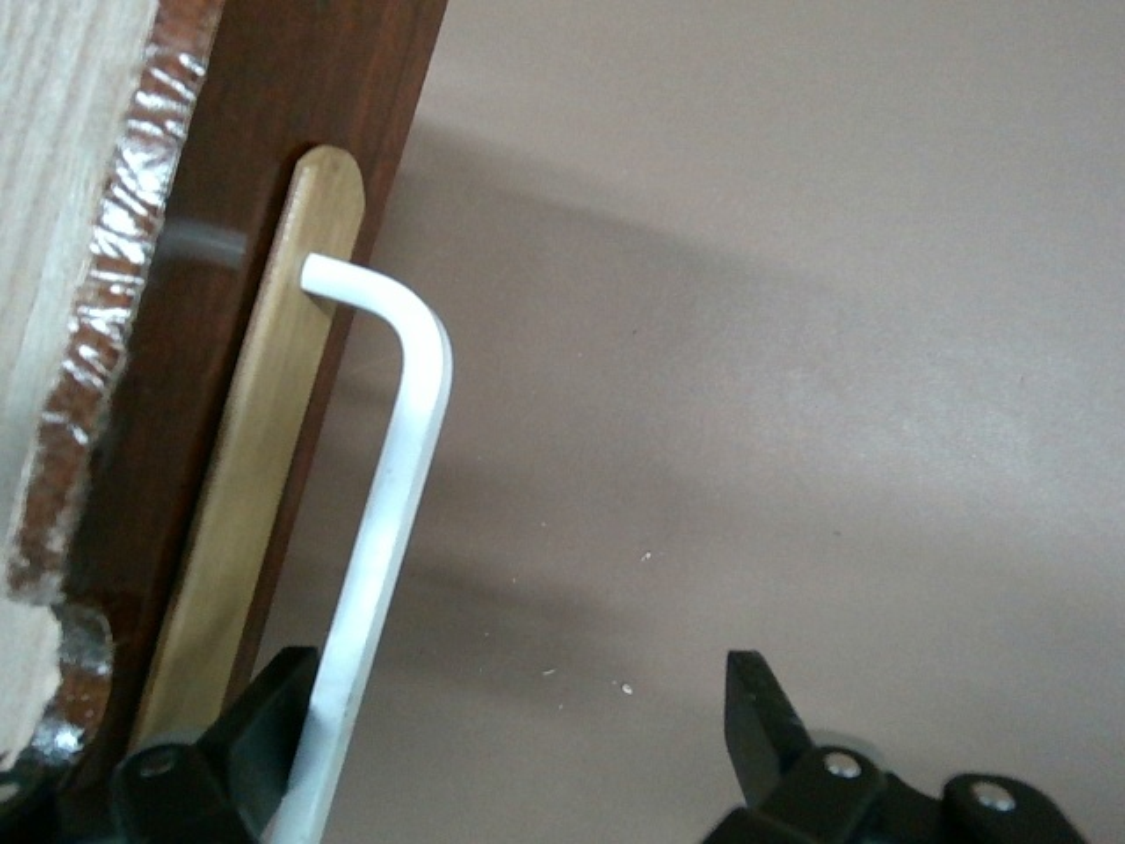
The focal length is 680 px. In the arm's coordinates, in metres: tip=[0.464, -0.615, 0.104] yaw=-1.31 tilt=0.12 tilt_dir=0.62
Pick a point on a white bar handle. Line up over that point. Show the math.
White bar handle: pixel (345, 282)
Where the gripper would land: (555, 591)
Offset right in the picture ≈ -0.028 m
Offset up in the picture ≈ 0.089 m
Picture right, in the arm's axes = (cos(yaw), sin(yaw)) = (cos(-1.31), sin(-1.31)) = (0.258, -0.966)
Picture up, in the arm's axes = (-sin(yaw), cos(yaw)) = (0.966, 0.258)
Move = offset right × picture right + offset up × picture up = -0.028 × (0.258, -0.966) + 0.089 × (0.966, 0.258) = (0.079, 0.050) m
Target = tip + move = (0.464, -0.615) + (0.079, 0.050) = (0.543, -0.565) m
Length of the move = √(0.079² + 0.050²) = 0.093 m
Lined up to begin with (within 0.02 m)? 0.093 ≥ 0.02, so no
